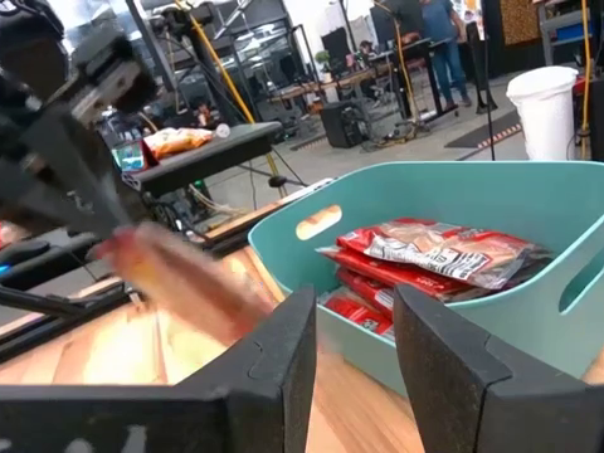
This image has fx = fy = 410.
Query: Does the spot at pixel (264, 37) lie beyond 1000cm of the camera? (yes/no)
Result: No.
Query: quick check: the spot at pixel (410, 305) or the spot at pixel (364, 198) closer to cam?
Result: spot at pixel (410, 305)
Query: Need depth of the spot at pixel (45, 82) from the camera. Measure in cm. Leave out the unit.
Result: 24.8
Query: how far away is the spot at pixel (380, 91) from the camera in this shot
Measure in cm. Leave out the unit.
Result: 395.5
Query: Guess how far the spot at pixel (553, 210) is from the lens. Measure in cm. Leave out the unit.
Result: 29.3
Query: Tell me the distance from the camera to the spot at pixel (466, 135). Measure in cm. Leave out the unit.
Result: 329.1
Query: Calculate the distance from the spot at pixel (553, 210) to the spot at pixel (364, 198). Measure in cm. Leave out the unit.
Result: 19.5
